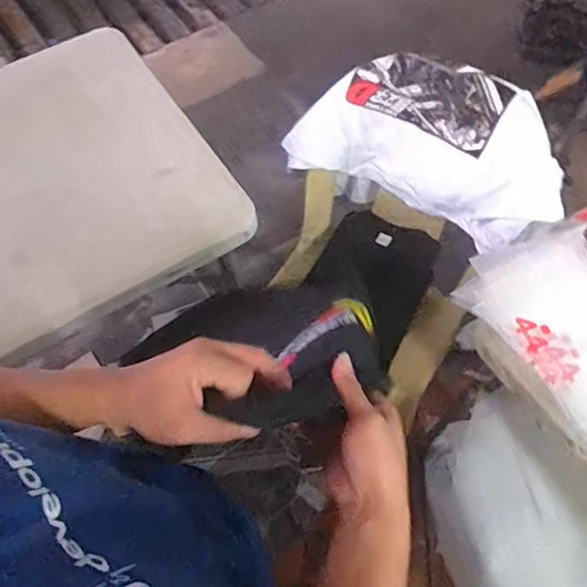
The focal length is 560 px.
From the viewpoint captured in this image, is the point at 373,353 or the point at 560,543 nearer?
the point at 560,543

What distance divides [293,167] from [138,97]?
32.8 centimetres

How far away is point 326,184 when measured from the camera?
4.202ft

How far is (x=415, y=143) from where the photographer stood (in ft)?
3.57

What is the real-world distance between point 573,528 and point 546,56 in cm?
219.6

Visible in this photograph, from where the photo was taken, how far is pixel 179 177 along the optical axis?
961mm

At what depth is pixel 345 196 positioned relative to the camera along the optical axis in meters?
1.28

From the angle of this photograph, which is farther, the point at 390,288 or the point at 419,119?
the point at 390,288

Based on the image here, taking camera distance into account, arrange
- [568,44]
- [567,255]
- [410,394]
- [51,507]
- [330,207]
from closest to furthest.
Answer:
[51,507] → [567,255] → [410,394] → [330,207] → [568,44]

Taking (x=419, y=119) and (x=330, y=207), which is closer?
(x=419, y=119)

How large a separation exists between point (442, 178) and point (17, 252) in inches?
30.41

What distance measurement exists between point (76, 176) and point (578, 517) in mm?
1011

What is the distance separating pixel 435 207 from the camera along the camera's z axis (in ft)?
3.64

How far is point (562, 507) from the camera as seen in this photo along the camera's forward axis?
0.90m

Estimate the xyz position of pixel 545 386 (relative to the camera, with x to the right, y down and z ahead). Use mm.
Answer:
(338, 125, 753)

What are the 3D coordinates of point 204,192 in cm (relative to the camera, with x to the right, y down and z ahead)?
(-15.0, -17.0, 94.3)

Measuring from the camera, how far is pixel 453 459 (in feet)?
3.06

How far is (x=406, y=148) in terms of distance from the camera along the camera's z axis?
1102mm

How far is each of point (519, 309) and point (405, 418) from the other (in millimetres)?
396

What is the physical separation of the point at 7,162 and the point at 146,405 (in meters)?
0.83

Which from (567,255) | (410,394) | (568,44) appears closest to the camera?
(567,255)

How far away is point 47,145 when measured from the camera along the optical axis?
1051 millimetres

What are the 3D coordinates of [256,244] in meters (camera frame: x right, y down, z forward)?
(-0.122, -0.162, 1.877)
